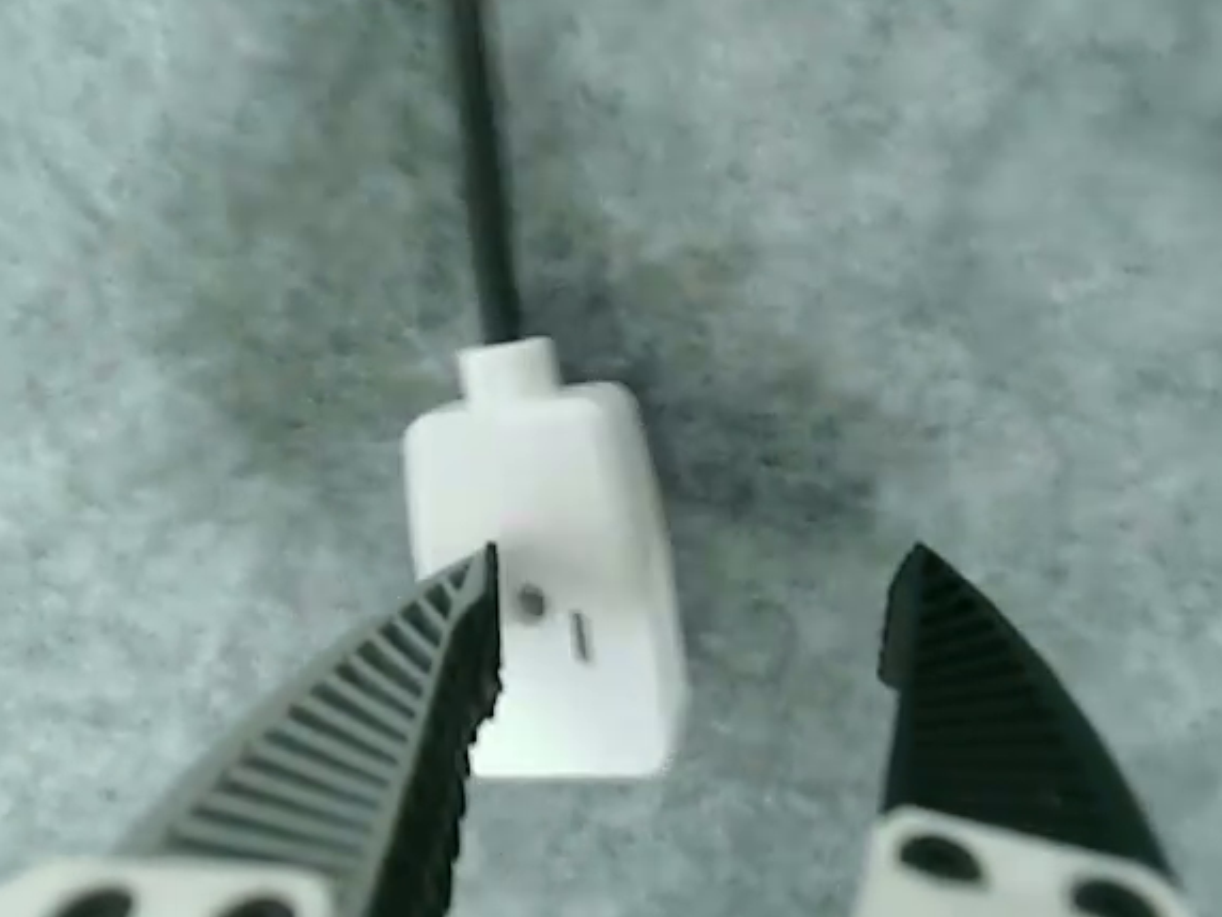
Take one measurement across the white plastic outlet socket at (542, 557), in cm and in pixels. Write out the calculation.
Real size ≈ 6.5 cm
Endpoints: (507, 345), (579, 777)
Size in the image = √((579 − 507)² + (777 − 345)²) = 438 px
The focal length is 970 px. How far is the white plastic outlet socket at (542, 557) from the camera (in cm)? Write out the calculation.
Depth = focal length × real size / size in the image = 970 × 6.5 / 438 = 14.4 cm
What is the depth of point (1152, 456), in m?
0.142
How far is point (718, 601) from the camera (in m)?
0.156
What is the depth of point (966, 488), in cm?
14.6
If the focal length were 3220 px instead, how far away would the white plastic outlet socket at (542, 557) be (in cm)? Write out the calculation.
Depth = focal length × real size / size in the image = 3220 × 6.5 / 438 = 47.8 cm
